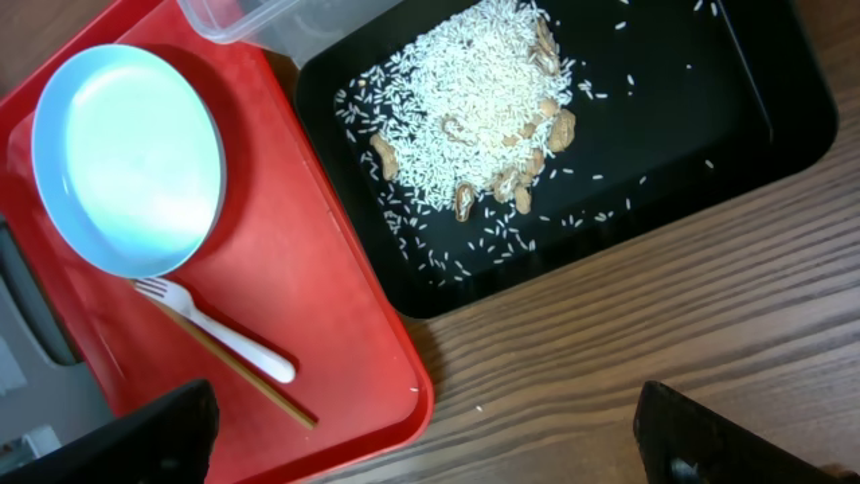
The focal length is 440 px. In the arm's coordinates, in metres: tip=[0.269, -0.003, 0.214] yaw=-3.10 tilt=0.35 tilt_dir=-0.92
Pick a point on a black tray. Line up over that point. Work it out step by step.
Black tray: pixel (739, 112)
Going straight down, the gripper lands at: (490, 245)
Offset right in the picture: about 0.149 m
Offset up in the picture: about 0.089 m
Picture right, in the arm's axes = (cos(yaw), sin(yaw)) = (cos(-3.10), sin(-3.10)) = (-0.999, -0.042)
Picture up, in the arm's axes = (-sin(yaw), cos(yaw)) = (0.042, -0.999)
Move = offset right * picture right + offset up * picture up = 0.149 * (-0.999, -0.042) + 0.089 * (0.042, -0.999) = (-0.145, -0.095) m
Target = tip + move = (0.269, -0.003) + (-0.145, -0.095) = (0.124, -0.098) m
Distance to move = sqrt((-0.145)^2 + (-0.095)^2) = 0.173 m
Lined up before the move (within 0.02 m)? 0.173 >= 0.02, so no
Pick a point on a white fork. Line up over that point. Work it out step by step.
White fork: pixel (156, 288)
Going straight down, the gripper lands at: (490, 245)
Offset right in the picture: about -0.287 m
Offset up in the picture: about -0.048 m
Picture right, in the arm's axes = (cos(yaw), sin(yaw)) = (cos(-3.10), sin(-3.10)) = (-0.999, -0.042)
Picture up, in the arm's axes = (-sin(yaw), cos(yaw)) = (0.042, -0.999)
Move = offset right * picture right + offset up * picture up = -0.287 * (-0.999, -0.042) + (-0.048) * (0.042, -0.999) = (0.285, 0.060) m
Target = tip + move = (0.269, -0.003) + (0.285, 0.060) = (0.554, 0.057) m
Distance to move = sqrt(0.285^2 + 0.060^2) = 0.291 m
Lined up before the move (within 0.02 m)? 0.291 >= 0.02, so no
